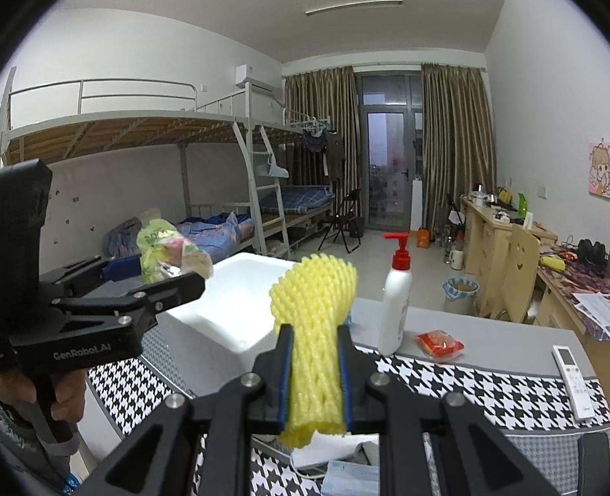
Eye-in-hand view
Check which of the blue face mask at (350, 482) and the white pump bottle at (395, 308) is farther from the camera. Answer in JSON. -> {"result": "white pump bottle"}
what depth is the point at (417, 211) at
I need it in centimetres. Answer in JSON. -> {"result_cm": 355.1}
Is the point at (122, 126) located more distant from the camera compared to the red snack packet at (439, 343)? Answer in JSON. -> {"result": true}
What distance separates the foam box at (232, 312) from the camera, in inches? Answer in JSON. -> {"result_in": 14.8}
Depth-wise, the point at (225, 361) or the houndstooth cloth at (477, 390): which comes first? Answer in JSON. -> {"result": "point at (225, 361)"}
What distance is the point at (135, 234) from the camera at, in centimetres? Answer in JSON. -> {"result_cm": 169.8}
